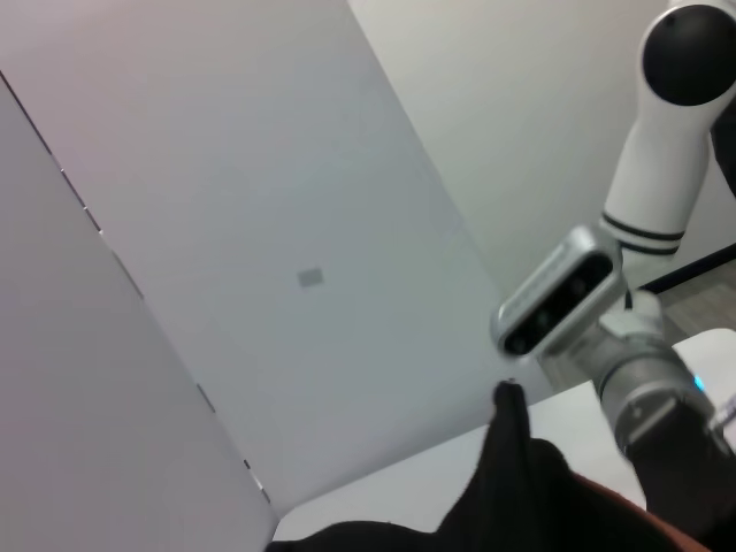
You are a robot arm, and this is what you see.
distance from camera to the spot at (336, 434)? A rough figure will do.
0.94 meters
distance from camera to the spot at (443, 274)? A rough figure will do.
0.91 meters
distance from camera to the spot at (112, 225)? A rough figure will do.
0.90 meters
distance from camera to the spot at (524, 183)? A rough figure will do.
2.24 meters
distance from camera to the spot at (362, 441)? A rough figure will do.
0.94 meters
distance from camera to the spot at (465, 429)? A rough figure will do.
0.93 meters
